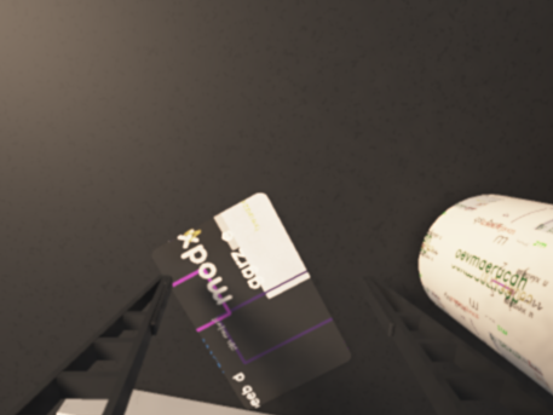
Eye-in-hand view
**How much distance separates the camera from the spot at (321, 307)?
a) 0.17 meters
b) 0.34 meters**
a)

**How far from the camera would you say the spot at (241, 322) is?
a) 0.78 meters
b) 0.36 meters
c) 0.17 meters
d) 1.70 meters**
c)

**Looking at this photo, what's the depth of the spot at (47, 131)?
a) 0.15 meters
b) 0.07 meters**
a)

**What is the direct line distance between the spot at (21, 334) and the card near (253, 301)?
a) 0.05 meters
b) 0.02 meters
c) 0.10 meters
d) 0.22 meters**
c)

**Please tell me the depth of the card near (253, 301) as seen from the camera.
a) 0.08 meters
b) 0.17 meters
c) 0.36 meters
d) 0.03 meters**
b)

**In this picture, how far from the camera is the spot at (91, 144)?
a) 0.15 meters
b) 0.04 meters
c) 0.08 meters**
a)

